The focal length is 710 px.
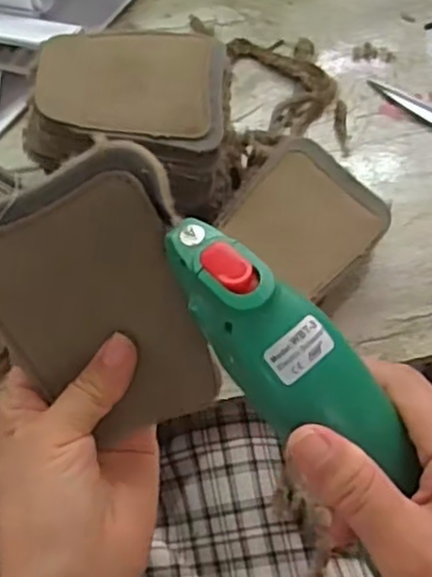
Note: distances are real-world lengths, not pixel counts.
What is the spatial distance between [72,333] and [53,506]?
7.2 cm

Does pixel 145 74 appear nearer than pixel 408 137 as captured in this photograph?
Yes

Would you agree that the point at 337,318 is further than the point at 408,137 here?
No

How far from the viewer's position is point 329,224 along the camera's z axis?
48.7cm

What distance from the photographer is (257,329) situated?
0.264 m

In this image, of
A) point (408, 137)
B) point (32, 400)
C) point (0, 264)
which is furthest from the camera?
point (408, 137)

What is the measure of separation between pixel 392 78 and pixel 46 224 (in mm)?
442

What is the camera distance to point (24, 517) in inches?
11.15

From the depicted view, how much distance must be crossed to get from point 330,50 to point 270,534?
16.33 inches

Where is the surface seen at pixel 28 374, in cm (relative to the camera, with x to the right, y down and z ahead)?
(-8.5, 3.9, 31.8)

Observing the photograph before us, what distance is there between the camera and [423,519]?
0.840ft

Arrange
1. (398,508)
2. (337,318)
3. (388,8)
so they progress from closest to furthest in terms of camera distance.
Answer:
(398,508), (337,318), (388,8)

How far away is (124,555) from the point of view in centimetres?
29.7

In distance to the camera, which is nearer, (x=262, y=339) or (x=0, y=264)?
(x=262, y=339)

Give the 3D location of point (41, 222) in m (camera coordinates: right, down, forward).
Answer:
(-0.071, -0.027, 0.287)

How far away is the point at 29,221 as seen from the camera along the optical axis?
11.28 inches

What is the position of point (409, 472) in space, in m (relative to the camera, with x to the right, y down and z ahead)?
(0.073, 0.070, 0.275)

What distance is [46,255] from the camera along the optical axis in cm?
29.3

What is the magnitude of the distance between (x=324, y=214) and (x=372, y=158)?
122mm

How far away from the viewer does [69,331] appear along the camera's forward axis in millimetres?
310

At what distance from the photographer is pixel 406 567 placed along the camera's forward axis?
0.825ft

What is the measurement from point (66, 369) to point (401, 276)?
0.303 metres

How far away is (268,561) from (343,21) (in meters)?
0.474
